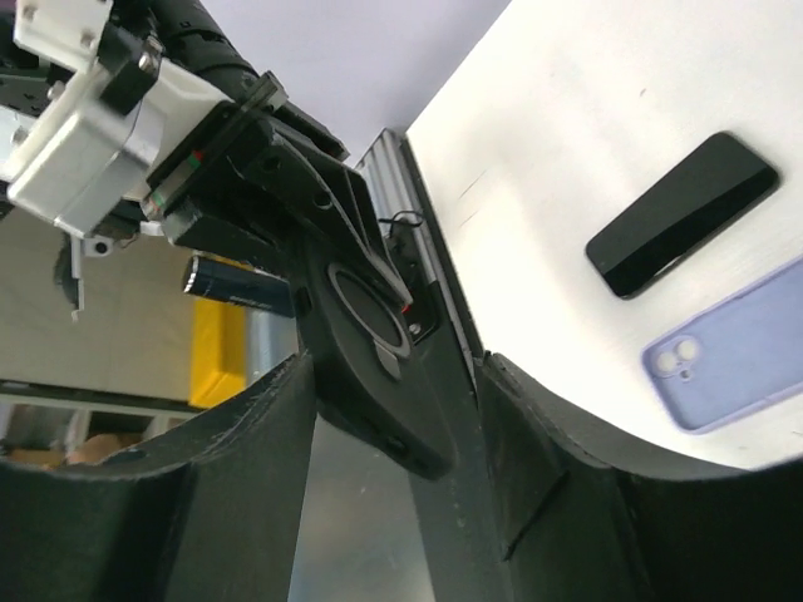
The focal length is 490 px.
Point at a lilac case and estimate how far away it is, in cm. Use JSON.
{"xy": [732, 363], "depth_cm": 34.3}
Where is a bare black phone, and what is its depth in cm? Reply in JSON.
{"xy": [723, 178], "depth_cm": 37.2}
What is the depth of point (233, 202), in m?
0.218
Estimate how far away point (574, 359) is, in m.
0.443
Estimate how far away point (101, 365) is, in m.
2.289
